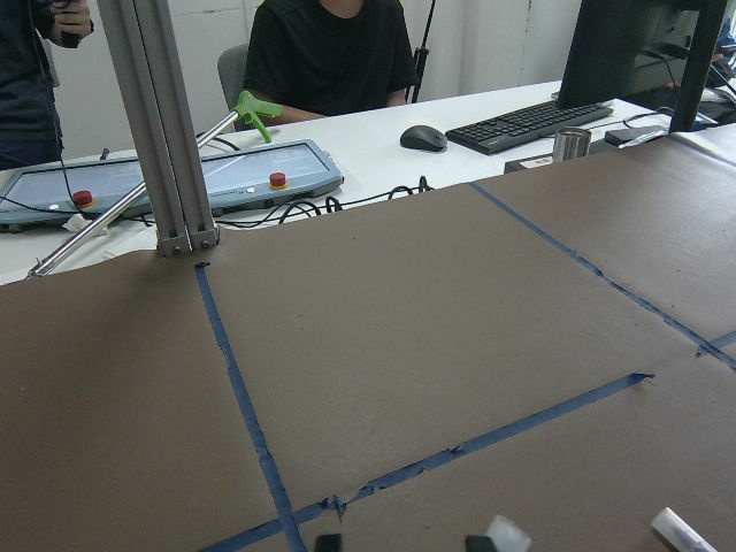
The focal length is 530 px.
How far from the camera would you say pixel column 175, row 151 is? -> 56.7 cm
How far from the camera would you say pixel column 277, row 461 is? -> 39.2 cm
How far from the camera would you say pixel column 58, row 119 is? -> 139.6 cm
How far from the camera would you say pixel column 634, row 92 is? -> 103.1 cm
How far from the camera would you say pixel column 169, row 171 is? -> 57.5 cm
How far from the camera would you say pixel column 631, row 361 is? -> 47.0 cm
